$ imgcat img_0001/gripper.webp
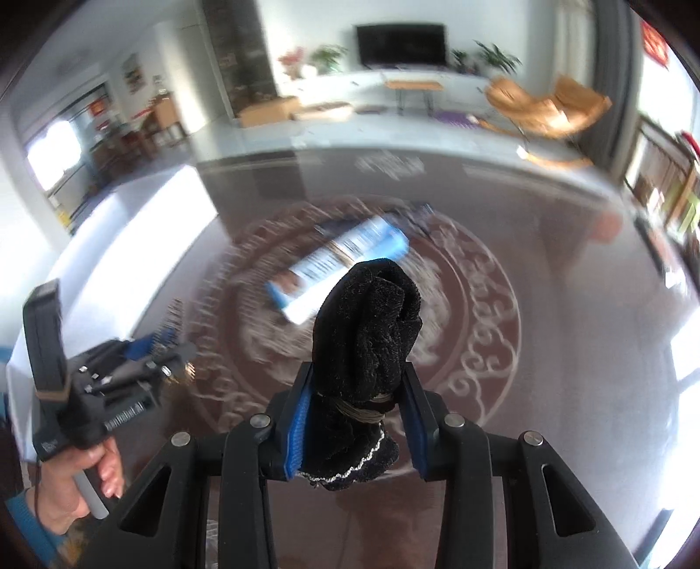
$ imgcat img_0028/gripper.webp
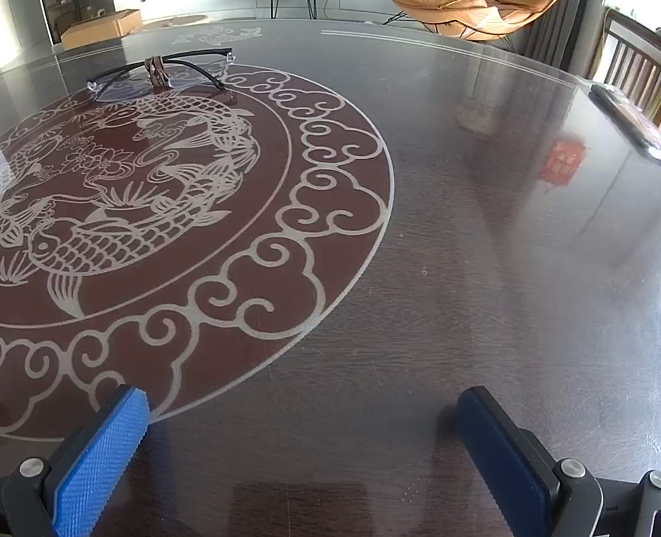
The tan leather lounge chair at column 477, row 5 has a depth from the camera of 1250 millimeters.
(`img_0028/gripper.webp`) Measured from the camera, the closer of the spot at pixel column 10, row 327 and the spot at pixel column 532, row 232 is the spot at pixel column 10, row 327.
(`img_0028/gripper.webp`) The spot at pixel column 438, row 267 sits 150 millimeters from the camera.
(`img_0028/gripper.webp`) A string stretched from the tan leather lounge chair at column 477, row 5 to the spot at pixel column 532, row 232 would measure 1712 millimeters.
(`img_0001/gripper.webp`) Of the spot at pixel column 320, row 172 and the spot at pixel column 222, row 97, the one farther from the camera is the spot at pixel column 222, row 97.
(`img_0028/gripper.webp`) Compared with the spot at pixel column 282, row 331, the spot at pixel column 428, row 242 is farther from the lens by 32 millimeters.
